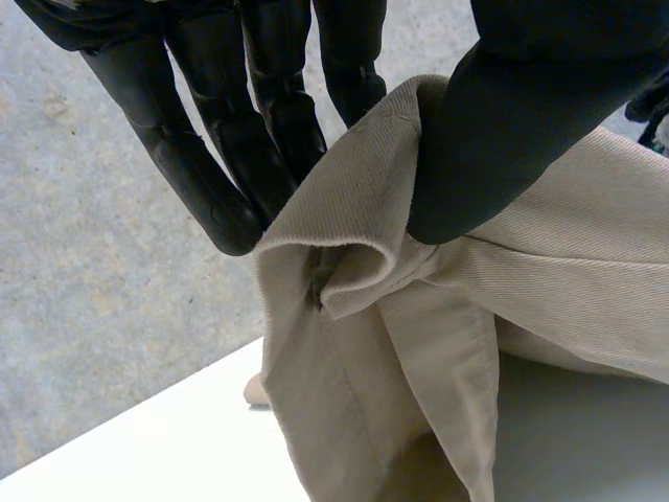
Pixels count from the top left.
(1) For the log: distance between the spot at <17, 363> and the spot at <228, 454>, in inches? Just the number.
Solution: 13.5
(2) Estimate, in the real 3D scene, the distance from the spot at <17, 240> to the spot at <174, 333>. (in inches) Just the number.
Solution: 9.2
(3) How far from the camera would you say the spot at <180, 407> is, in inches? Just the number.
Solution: 21.0
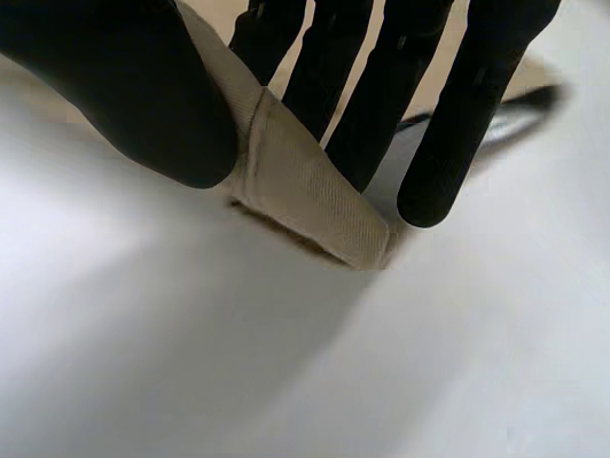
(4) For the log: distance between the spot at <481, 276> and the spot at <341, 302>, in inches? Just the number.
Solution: 3.6
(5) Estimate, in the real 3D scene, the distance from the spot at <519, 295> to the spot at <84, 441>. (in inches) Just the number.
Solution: 9.0
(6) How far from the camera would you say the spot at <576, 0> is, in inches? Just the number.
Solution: 22.6
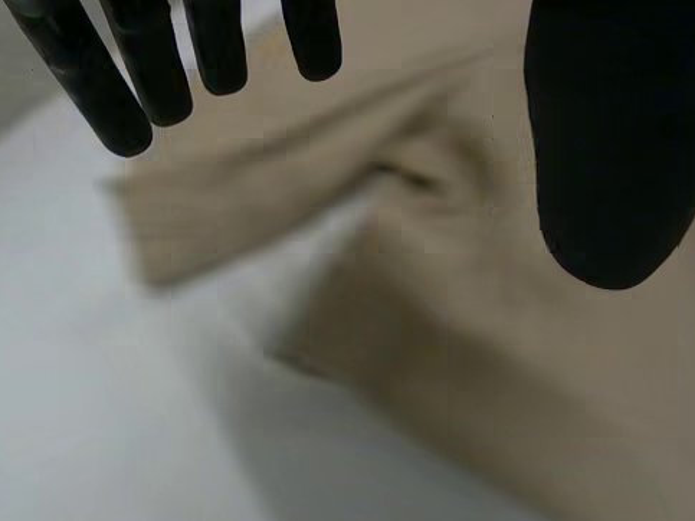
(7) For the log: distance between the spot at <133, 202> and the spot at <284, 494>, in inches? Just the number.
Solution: 11.1
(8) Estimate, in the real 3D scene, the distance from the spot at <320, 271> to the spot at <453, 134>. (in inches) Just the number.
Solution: 4.8
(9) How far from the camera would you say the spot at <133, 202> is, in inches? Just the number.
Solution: 17.8
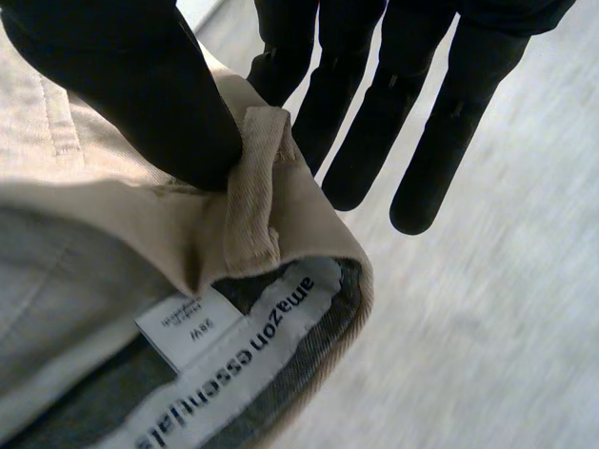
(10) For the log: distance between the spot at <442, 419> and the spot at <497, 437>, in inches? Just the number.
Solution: 3.1
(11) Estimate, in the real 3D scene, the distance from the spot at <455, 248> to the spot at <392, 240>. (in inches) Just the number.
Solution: 4.1
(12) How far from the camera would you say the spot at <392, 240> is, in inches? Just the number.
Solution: 26.1
